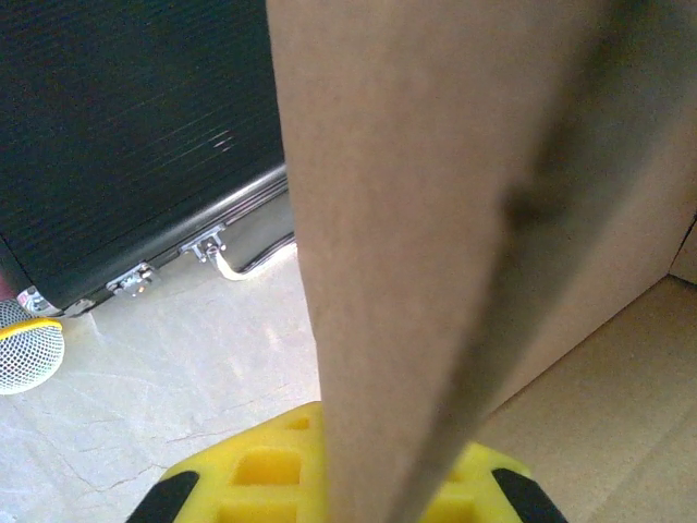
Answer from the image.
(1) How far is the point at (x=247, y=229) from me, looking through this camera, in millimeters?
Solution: Its depth is about 318 mm.
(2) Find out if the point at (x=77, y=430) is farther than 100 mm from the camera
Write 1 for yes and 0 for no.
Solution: 1
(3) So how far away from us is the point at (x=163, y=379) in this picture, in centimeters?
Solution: About 29.1 cm.
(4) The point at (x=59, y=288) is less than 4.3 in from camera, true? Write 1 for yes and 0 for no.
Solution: 0
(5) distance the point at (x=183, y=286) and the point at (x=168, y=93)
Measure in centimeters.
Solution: Around 12.8 cm, point to point.
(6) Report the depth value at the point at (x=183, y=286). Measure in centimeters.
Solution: 30.3 cm, roughly.
